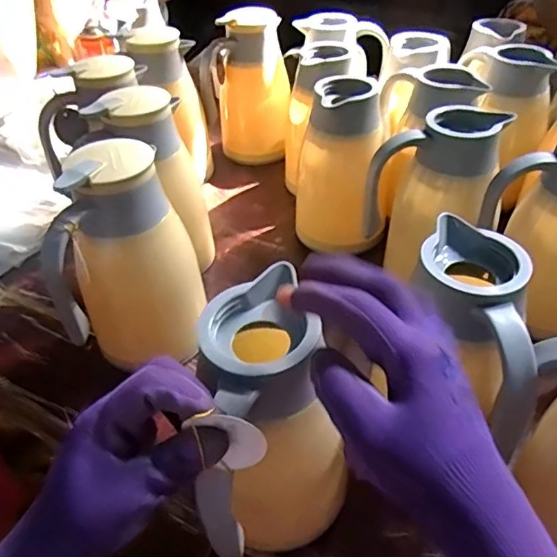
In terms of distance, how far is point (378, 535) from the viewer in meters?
0.473

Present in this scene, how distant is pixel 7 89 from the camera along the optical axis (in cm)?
113.2

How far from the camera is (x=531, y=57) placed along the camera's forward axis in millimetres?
764

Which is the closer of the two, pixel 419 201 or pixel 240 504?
pixel 240 504

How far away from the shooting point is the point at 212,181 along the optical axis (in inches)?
38.51

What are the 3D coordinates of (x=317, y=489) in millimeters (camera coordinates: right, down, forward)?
(31, 168, 414)

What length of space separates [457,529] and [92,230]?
0.408 m

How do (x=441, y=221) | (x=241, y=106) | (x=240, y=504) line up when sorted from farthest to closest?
(x=241, y=106) > (x=441, y=221) > (x=240, y=504)

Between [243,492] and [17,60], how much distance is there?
1.078 metres

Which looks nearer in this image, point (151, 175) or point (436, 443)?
point (436, 443)

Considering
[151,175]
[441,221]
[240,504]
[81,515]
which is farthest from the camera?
[151,175]

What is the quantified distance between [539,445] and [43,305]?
0.652 m

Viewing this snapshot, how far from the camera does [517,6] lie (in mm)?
1346

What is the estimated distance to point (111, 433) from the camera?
278 mm

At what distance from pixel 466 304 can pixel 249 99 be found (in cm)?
67.9

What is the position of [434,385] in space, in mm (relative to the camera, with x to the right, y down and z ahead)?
(72, 49, 240)

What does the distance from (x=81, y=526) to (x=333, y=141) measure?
569mm

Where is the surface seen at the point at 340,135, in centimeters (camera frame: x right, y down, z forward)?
(8.4, -19.1, 70.1)

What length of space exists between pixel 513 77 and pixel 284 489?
682 mm

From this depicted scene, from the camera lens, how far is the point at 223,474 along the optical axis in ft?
1.022

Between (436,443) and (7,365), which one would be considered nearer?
(436,443)

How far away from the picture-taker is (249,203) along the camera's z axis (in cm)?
91.3

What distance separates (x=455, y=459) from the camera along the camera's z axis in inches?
9.11
